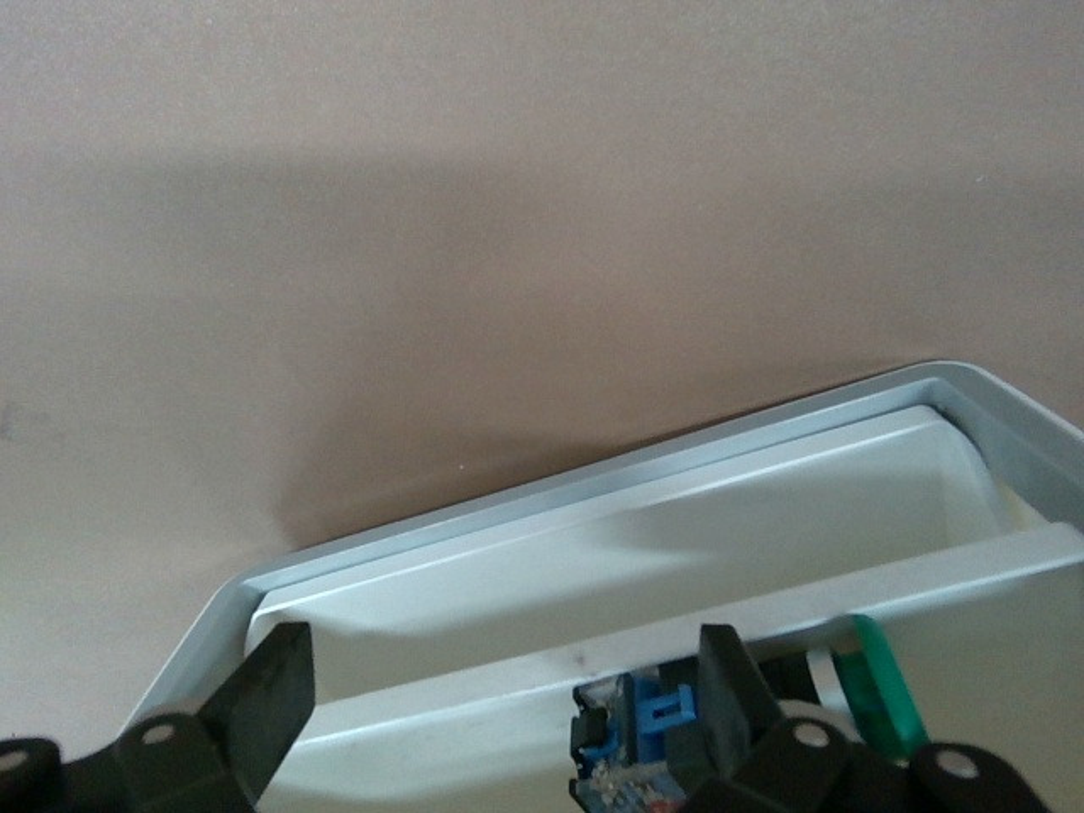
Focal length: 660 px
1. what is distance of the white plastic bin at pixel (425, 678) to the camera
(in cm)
26.1
